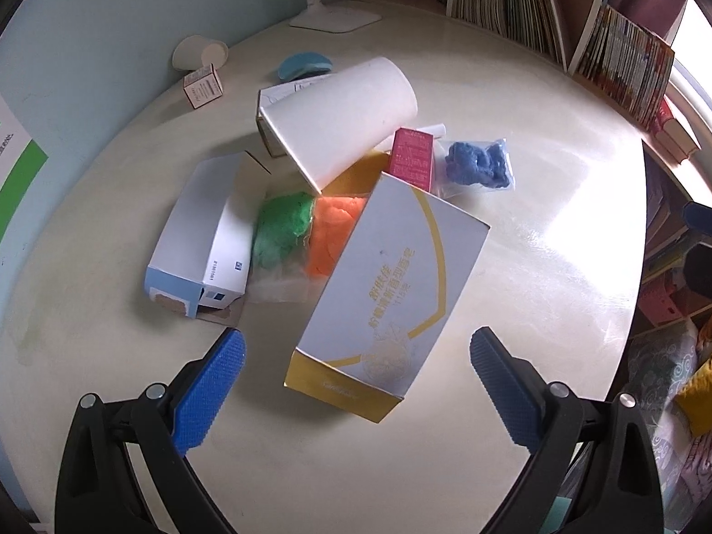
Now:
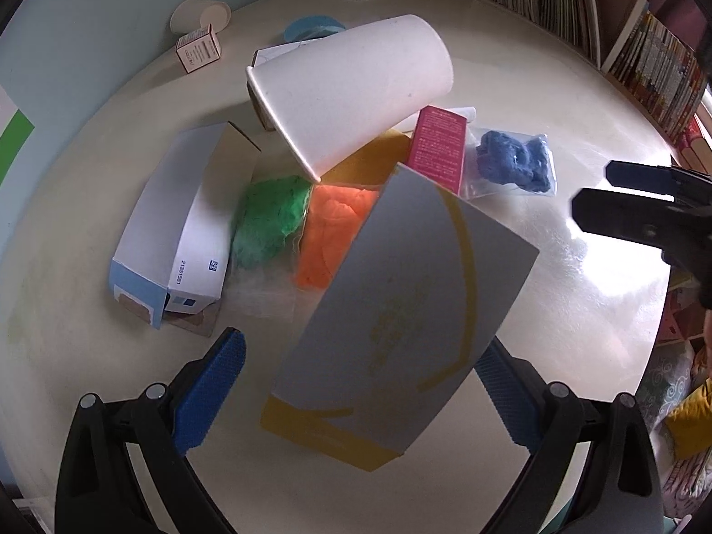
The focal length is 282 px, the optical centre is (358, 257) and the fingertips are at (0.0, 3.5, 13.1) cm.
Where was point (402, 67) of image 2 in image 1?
[377, 100]
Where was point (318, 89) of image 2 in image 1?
[316, 123]
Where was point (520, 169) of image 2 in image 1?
[481, 171]
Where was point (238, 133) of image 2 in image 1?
[253, 160]
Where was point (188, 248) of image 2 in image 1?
[219, 251]
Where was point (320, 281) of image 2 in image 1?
[327, 270]
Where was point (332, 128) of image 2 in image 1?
[329, 151]
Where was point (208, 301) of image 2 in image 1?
[234, 296]
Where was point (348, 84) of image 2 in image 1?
[337, 117]
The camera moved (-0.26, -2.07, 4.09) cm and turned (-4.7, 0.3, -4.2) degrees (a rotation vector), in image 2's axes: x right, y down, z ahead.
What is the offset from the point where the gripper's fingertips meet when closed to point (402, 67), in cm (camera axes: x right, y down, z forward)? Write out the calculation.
In image 1: (377, 100)
Lens distortion: too large to triangulate
Estimated depth ≈ 11.9 cm
Right of the camera ≈ 2.3 cm
Down from the camera ≈ -9.7 cm
Offset = (right, down, depth) - fingertips = (2.3, -9.7, 11.9) - (0.0, 3.5, 13.1) = (2.3, -13.2, -1.2) cm
Between the fingers? no
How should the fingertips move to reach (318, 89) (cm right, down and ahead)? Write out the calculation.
In image 1: (316, 123)
Lens distortion: too large to triangulate
Estimated depth ≈ 11.1 cm
Right of the camera ≈ -1.8 cm
Down from the camera ≈ -7.6 cm
Offset = (right, down, depth) - fingertips = (-1.8, -7.6, 11.1) - (0.0, 3.5, 13.1) = (-1.8, -11.1, -2.0) cm
Between the fingers? no
